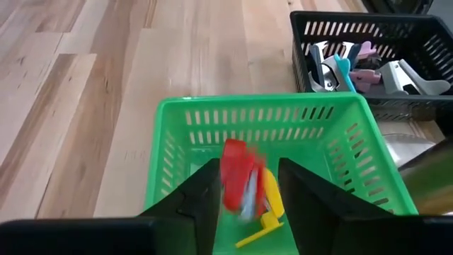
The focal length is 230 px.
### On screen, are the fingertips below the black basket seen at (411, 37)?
yes

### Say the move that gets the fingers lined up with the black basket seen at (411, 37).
right by 186 mm / up by 61 mm

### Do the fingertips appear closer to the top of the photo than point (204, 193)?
yes

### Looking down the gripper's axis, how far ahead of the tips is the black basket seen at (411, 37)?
174 mm

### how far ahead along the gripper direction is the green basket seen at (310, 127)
86 mm

